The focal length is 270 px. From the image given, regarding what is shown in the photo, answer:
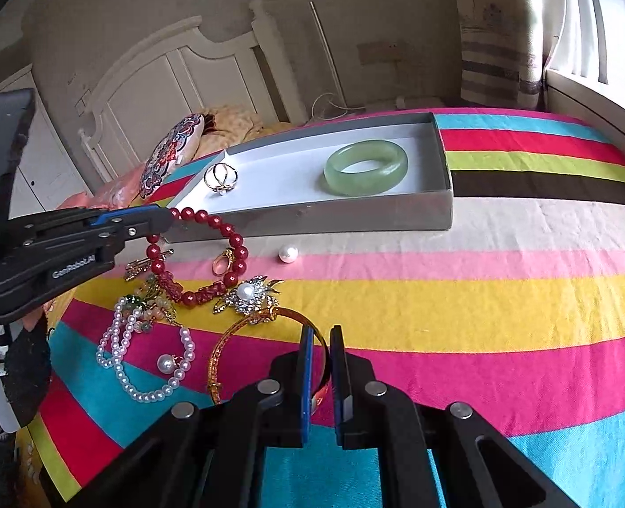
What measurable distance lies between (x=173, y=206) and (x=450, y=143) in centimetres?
33.0

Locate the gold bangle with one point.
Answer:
(239, 343)

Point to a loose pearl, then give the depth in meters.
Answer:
(288, 254), 0.194 meters

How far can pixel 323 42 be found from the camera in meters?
0.778

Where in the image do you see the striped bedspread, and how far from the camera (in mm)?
(518, 312), 116 mm

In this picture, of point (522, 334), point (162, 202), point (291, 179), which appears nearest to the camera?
point (522, 334)

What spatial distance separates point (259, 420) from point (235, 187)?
0.307 m

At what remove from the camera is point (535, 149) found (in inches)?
8.51

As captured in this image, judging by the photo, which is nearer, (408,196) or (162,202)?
(408,196)

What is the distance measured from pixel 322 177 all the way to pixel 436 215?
5.53 inches

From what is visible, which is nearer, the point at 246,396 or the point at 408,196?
the point at 246,396

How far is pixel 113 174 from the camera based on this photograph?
1.493 metres

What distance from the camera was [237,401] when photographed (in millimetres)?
66

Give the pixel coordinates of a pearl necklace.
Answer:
(141, 370)

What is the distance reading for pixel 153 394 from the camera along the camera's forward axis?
0.146 m

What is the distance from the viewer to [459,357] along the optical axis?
0.375 ft

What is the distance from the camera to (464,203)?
0.621ft

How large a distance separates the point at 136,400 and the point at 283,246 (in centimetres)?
16.3

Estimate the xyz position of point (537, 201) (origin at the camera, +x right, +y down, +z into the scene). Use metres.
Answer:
(0.184, -0.046, 0.165)

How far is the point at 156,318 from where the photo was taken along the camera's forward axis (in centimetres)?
20.0

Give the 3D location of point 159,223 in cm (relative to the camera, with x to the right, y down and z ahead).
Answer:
(-11.0, -2.3, 17.5)

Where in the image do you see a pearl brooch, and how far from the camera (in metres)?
(248, 296), 0.174 metres
